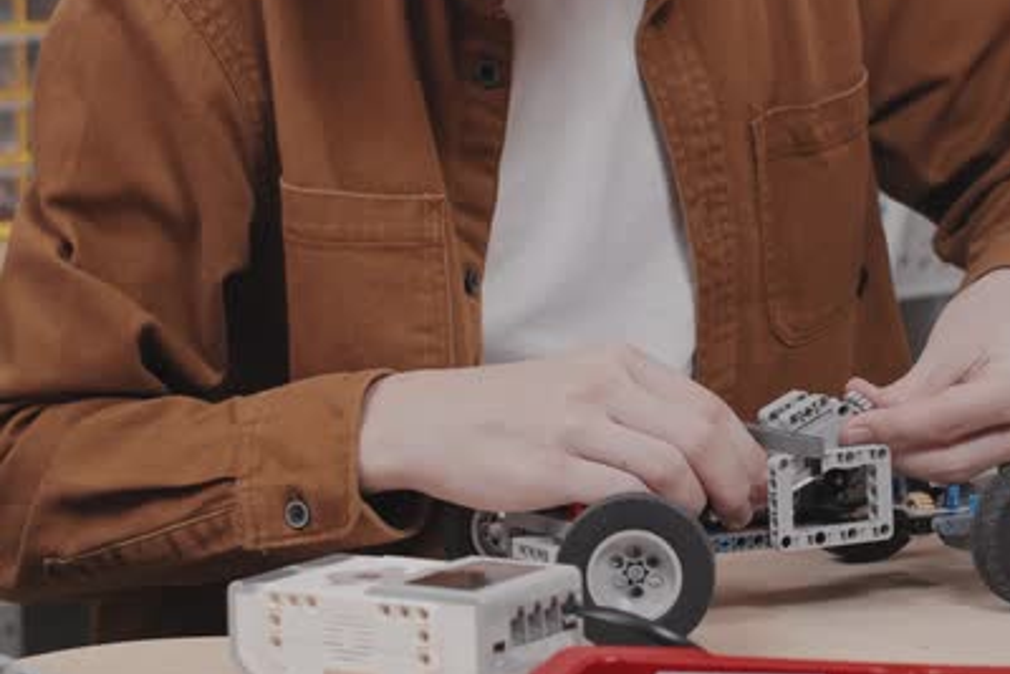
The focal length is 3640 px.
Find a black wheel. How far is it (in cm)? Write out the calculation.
Location: (642, 564)
Edge pixels: (574, 523), (708, 607)
Size in the image = sqrt((708 - 574)^2 + (607 - 523)^2) = 158 px
Real size: about 6.2 cm
Depth = focal length * real size / size in the image = 3640 * 6.2 / 158 = 142.8 cm
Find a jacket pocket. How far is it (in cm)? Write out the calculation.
Location: (814, 210)
Edge pixels: (804, 342), (824, 99)
Size in the image = sqrt((824 - 804)^2 + (342 - 99)^2) = 244 px
Real size: about 12.4 cm
Depth = focal length * real size / size in the image = 3640 * 12.4 / 244 = 185.0 cm
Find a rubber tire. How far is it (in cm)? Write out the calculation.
Location: (662, 528)
Edge pixels: (582, 513), (710, 602)
Size in the image = sqrt((710 - 582)^2 + (602 - 513)^2) = 156 px
Real size: about 6.2 cm
Depth = focal length * real size / size in the image = 3640 * 6.2 / 156 = 144.7 cm
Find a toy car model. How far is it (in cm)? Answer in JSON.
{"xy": [829, 513], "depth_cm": 152.9}
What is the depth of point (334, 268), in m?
1.68
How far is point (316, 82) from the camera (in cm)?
167.3
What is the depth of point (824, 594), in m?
1.55
